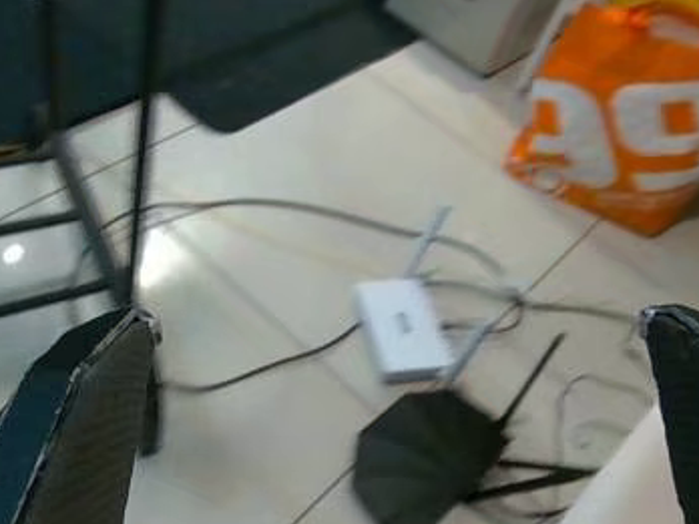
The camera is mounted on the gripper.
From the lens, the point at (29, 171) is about 1152 millimetres away.
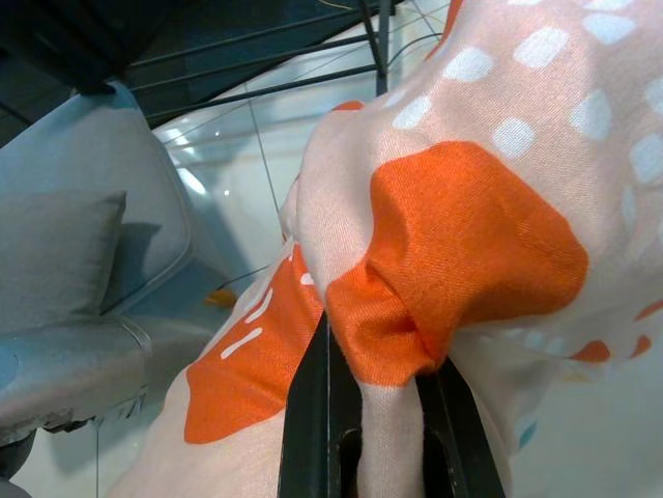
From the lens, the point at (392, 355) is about 64 millimetres away.
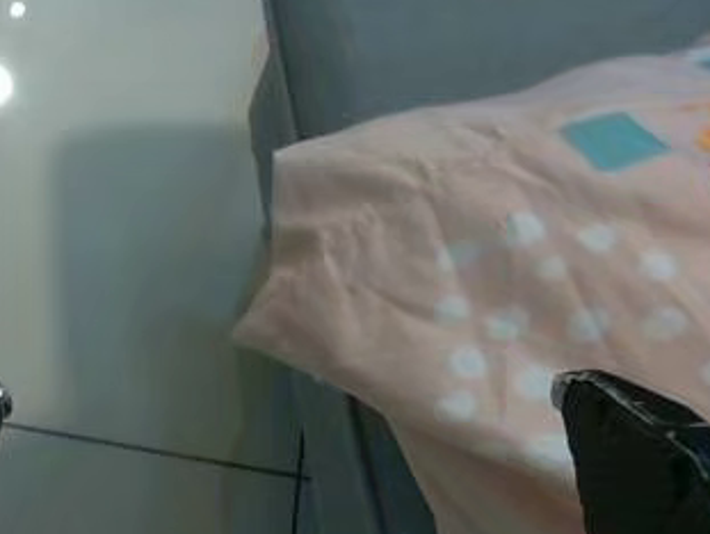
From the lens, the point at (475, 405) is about 328 millimetres away.
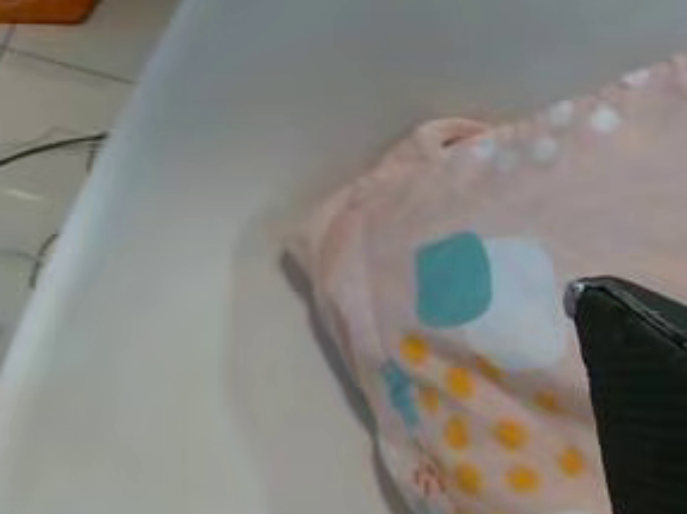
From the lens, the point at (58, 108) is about 1165 millimetres away.
